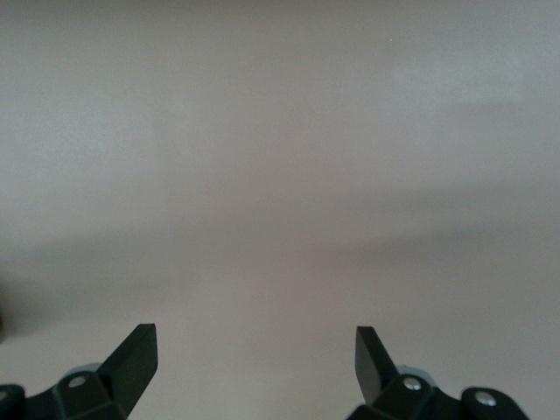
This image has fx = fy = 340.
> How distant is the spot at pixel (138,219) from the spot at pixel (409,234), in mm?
About 421mm.
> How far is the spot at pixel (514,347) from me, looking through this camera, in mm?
About 580mm.
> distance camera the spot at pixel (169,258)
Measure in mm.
About 528mm.
